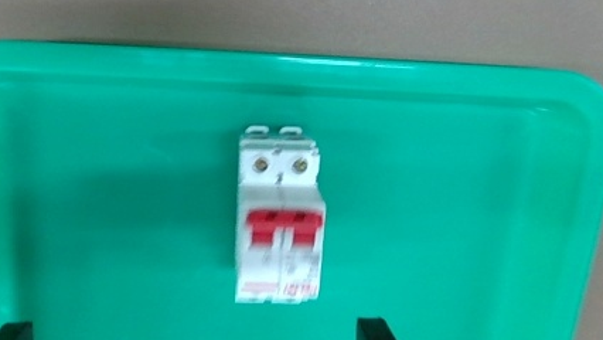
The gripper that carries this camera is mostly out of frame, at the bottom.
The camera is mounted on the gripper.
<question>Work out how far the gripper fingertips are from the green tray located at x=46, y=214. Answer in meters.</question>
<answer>0.165</answer>
